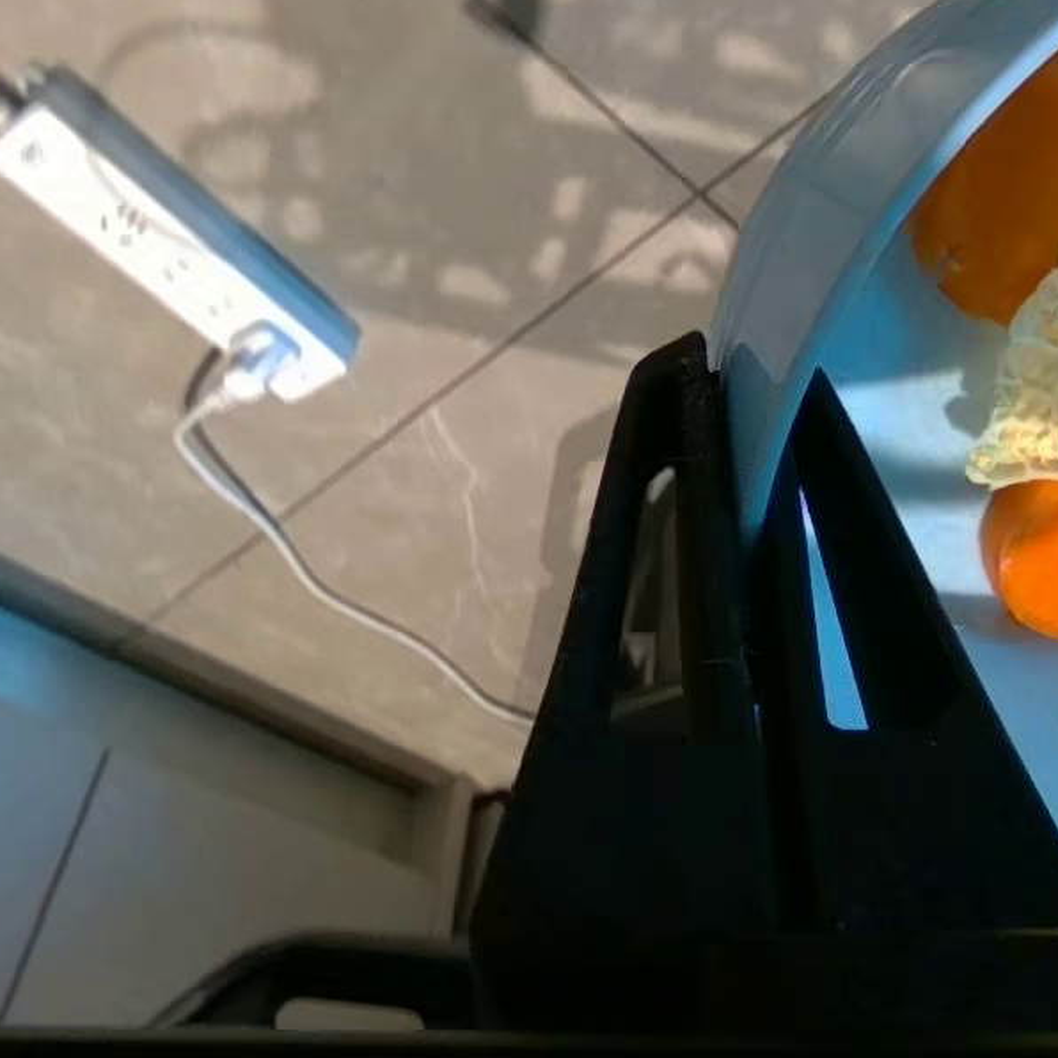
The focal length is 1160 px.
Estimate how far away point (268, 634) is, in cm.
92.0
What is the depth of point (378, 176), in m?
0.598
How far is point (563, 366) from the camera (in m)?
0.687
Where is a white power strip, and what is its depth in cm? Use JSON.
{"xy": [68, 150], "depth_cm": 56.1}
